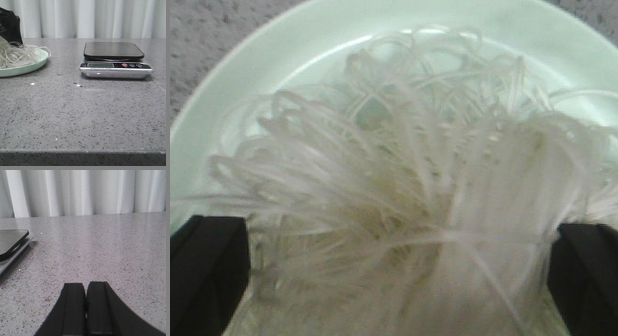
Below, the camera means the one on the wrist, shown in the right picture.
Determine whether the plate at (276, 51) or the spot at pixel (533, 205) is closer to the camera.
That's the spot at pixel (533, 205).

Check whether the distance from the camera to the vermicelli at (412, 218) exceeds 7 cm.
yes

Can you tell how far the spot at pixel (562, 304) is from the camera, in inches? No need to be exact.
Roughly 4 in.

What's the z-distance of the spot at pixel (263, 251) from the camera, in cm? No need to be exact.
It's 12 cm away.

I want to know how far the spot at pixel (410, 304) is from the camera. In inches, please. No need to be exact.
It's about 4 in away.

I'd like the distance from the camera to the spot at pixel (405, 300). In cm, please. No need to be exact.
It's roughly 11 cm from the lens.

